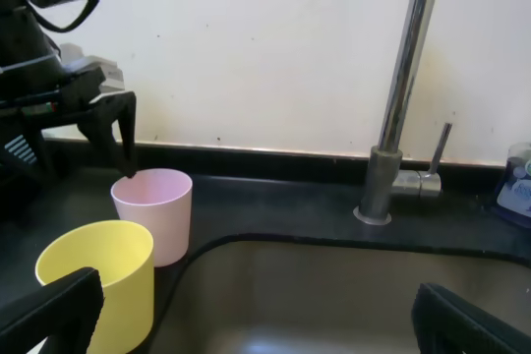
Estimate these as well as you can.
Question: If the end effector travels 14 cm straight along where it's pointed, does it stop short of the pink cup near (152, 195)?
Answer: yes

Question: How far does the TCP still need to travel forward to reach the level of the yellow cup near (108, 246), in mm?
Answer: around 129 mm

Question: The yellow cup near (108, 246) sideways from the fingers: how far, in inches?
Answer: 4.9 in left

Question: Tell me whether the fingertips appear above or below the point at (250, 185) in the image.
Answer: below

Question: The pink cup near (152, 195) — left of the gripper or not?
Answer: yes

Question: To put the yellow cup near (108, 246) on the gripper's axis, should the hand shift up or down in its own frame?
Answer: down

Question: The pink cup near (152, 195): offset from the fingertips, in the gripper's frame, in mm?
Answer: 114 mm left / 101 mm down / 216 mm forward

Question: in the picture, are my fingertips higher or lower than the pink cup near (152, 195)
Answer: lower

